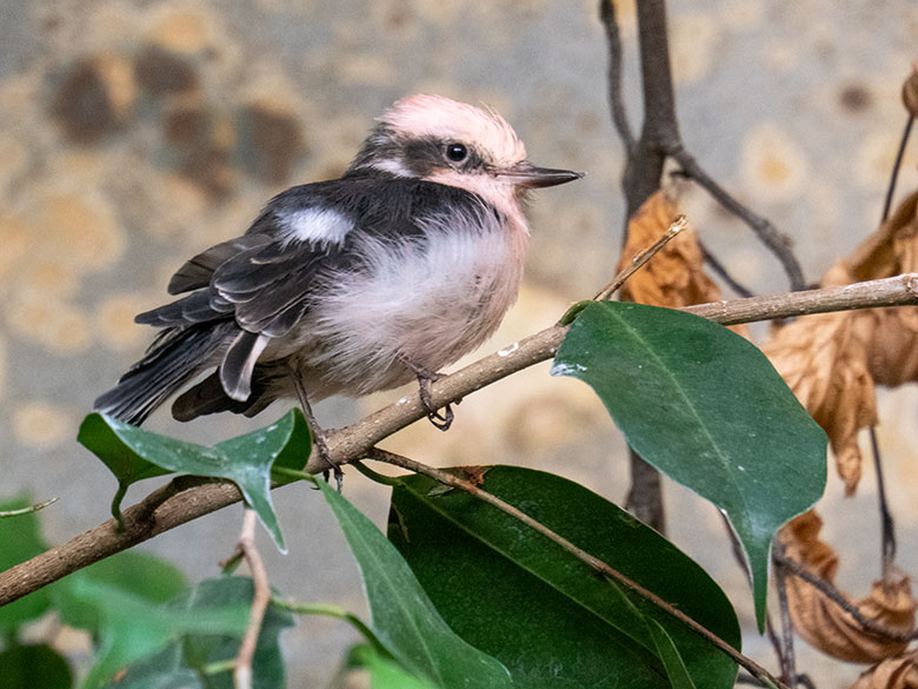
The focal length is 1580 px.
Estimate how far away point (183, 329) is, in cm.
38.8
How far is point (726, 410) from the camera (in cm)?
28.3
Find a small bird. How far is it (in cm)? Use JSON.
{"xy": [350, 276], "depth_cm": 38.6}
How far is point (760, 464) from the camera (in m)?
0.27
